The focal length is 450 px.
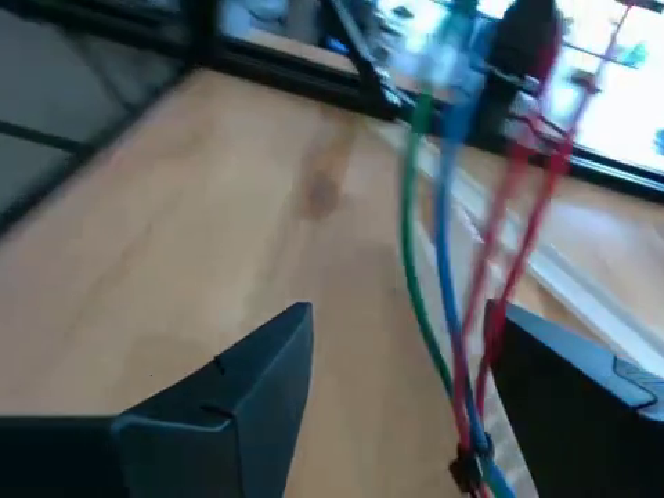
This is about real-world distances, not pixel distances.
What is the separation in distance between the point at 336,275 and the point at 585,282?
0.237m

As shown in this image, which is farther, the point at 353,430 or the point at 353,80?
the point at 353,80

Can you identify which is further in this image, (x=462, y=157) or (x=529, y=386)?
(x=462, y=157)

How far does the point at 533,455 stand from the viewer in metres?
0.081

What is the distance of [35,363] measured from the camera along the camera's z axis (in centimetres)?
24.1

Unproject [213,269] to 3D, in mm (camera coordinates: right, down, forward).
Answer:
(-80, 14, 315)

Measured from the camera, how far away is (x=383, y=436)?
248 mm

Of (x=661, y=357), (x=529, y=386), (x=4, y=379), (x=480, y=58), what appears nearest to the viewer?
(x=529, y=386)

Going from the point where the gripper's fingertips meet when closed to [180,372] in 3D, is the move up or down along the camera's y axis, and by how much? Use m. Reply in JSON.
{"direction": "down", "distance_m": 0.050}

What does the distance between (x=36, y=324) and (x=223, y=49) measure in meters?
0.404

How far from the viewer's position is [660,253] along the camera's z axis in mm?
457

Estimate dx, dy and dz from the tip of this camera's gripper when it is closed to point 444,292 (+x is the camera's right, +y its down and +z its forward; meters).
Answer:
(0.067, 0.016, 0.236)

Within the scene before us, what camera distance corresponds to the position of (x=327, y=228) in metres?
0.372

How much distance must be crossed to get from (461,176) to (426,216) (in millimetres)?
100

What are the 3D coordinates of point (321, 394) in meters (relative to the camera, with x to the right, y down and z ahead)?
(-0.005, 0.084, 0.261)

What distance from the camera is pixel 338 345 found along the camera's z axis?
28.9 cm

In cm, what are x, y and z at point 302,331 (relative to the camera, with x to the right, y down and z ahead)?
(-0.6, 1.6, 8.9)

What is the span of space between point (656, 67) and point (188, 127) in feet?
10.496

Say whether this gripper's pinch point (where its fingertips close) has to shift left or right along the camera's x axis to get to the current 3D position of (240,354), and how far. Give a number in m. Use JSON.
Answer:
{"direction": "left", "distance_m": 0.036}

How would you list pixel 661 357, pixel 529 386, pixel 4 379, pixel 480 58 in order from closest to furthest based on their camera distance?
pixel 529 386, pixel 4 379, pixel 661 357, pixel 480 58

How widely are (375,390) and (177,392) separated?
0.219 meters

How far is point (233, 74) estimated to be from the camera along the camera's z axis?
53.9 centimetres

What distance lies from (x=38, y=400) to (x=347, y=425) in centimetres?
15.3

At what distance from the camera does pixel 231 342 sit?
27.6 cm

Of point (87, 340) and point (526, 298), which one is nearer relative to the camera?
point (87, 340)

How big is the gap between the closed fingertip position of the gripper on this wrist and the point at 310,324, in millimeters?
28

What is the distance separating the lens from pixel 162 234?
329 mm
